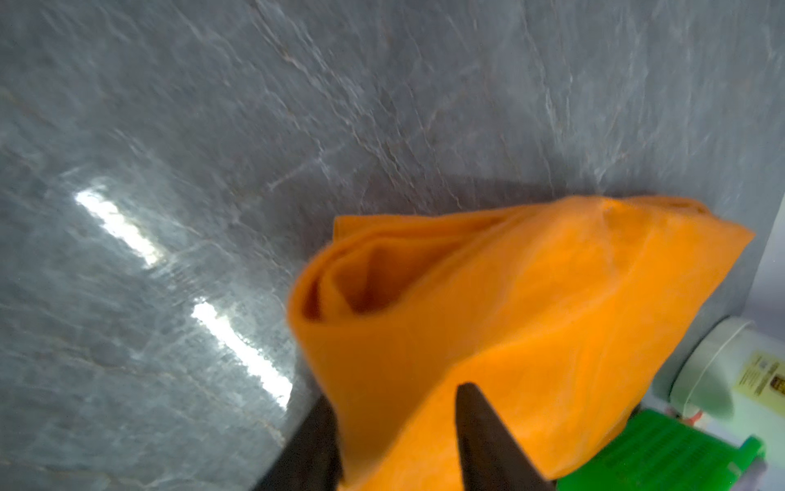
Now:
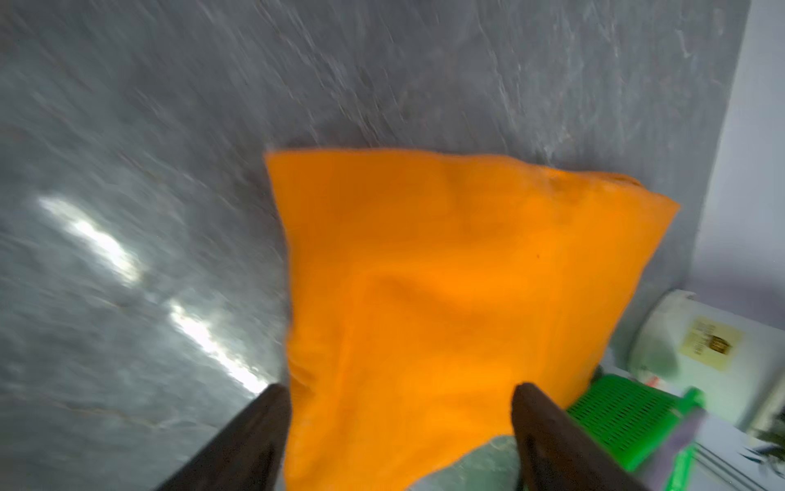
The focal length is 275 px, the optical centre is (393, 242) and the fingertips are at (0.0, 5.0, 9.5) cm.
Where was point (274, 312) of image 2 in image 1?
[279, 364]
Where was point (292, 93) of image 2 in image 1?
[299, 123]
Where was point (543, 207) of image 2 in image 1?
[599, 253]
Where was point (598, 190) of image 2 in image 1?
[661, 224]
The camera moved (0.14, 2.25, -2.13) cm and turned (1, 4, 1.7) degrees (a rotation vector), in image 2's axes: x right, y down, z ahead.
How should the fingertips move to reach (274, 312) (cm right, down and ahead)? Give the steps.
Match in image 1: (279, 364)
Lens distortion: small
Corrected for the turn = (279, 364) rotated by (-1, -4, -1.7) degrees = (259, 378)
Parallax in y = 378 - 312 = 66 px
Pixels from centre = 378 - 242 = 136 px
Depth = (focal length * move down - pixels from centre * move ahead) / parallax = (275 * 2.25 - 136 * (-2.13)) / 66 = (618.75 - (-289.68)) / 66 = 908.43 / 66 = 13.8 cm
Right of the camera ≈ -6.0 cm
Down from the camera ≈ 3.3 cm
From the fingertips = (right, down, depth) - fingertips = (-6.0, 3.3, 13.8) - (0.0, 5.0, 9.5) = (-6.0, -1.7, 4.3) cm
Between the fingers? no
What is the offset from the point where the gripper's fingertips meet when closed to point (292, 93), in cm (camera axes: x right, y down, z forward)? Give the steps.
Match in image 1: (299, 123)
Lens distortion: small, but non-square pixels can throw off triangulation
Estimated depth ≈ 12.0 cm
Right of the camera ≈ -4.4 cm
Down from the camera ≈ -6.1 cm
From the fingertips = (right, down, depth) - fingertips = (-4.4, -6.1, 12.0) - (0.0, 5.0, 9.5) = (-4.4, -11.1, 2.5) cm
Between the fingers? no
